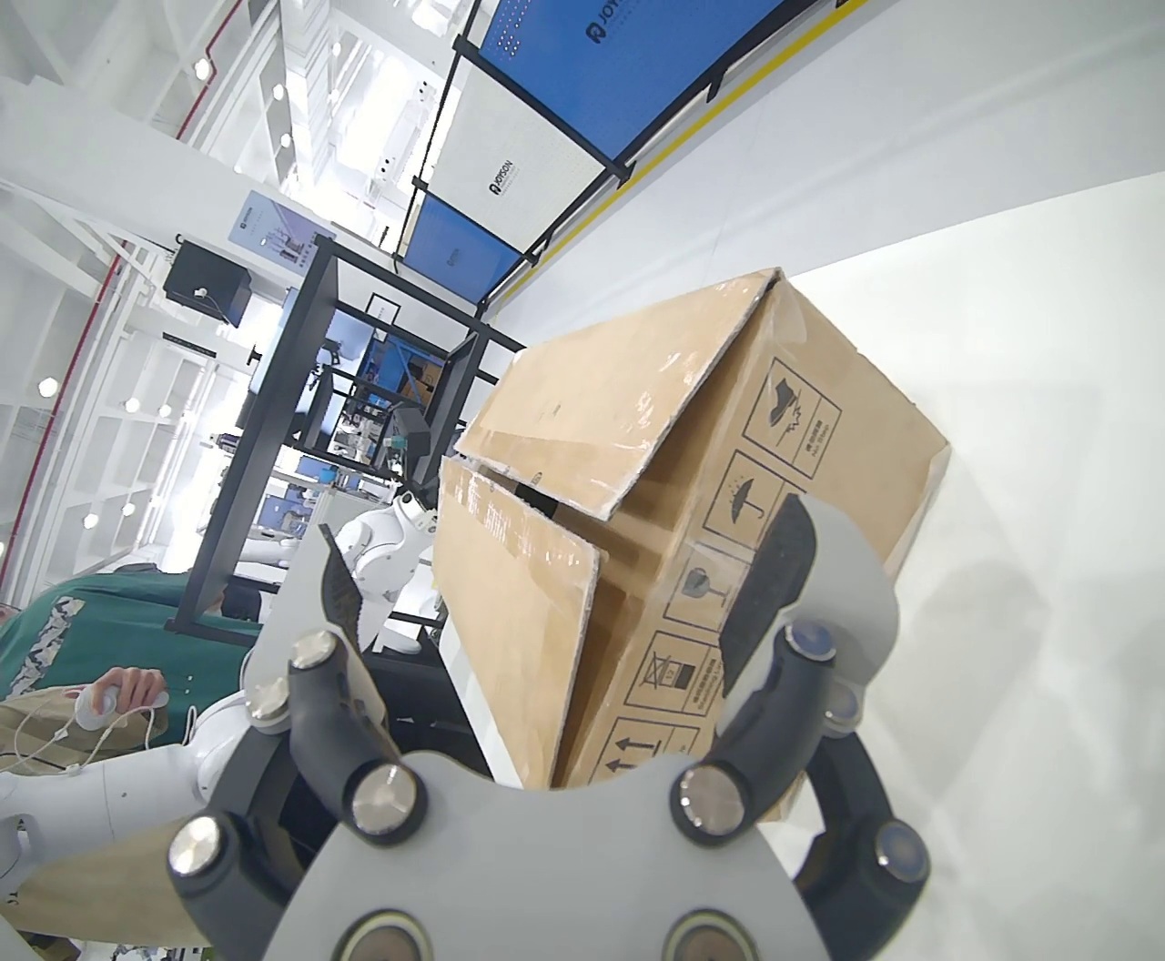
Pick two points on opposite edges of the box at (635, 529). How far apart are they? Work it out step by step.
True size ≈ 25.4 cm
Opposite edges: (477, 677), (844, 336)
Apparent size = √((844 − 477)² + (677 − 336)²) = 501 px
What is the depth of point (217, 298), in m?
2.79
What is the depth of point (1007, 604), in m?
0.20
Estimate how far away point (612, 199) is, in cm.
277.8
